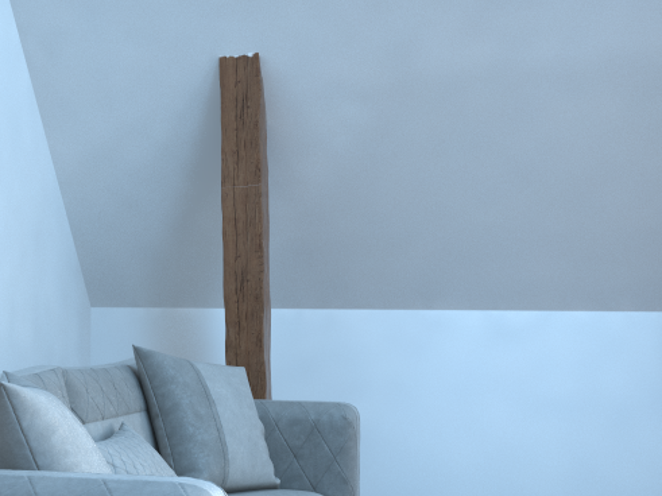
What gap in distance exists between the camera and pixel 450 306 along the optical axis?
16.5ft

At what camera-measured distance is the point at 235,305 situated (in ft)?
14.8

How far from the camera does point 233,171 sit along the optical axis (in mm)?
4472

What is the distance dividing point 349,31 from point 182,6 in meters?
0.61

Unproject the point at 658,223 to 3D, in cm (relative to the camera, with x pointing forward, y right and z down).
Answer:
(469, 123, -9)

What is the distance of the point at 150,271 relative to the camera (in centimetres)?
510

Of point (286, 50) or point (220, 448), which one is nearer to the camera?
point (220, 448)

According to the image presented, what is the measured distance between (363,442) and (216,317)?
0.83 m

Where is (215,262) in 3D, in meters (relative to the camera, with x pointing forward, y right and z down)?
(5.03, -0.49, 0.06)

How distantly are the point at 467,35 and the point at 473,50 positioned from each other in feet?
0.21

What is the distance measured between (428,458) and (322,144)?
4.62ft

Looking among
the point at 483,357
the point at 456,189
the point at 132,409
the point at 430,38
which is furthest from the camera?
the point at 483,357

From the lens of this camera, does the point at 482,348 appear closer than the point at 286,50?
No

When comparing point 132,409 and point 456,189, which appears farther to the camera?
point 456,189

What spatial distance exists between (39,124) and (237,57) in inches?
33.8

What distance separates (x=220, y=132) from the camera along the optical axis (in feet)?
15.2

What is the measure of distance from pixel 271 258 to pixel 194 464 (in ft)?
4.91

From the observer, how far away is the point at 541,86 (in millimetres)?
4394

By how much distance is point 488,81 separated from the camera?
14.4ft

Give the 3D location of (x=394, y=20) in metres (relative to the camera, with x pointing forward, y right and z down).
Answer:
(4.29, 0.22, -0.79)

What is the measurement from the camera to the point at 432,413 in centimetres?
504

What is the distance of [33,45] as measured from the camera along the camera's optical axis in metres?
4.49

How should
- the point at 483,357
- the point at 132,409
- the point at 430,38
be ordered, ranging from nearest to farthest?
the point at 132,409 → the point at 430,38 → the point at 483,357
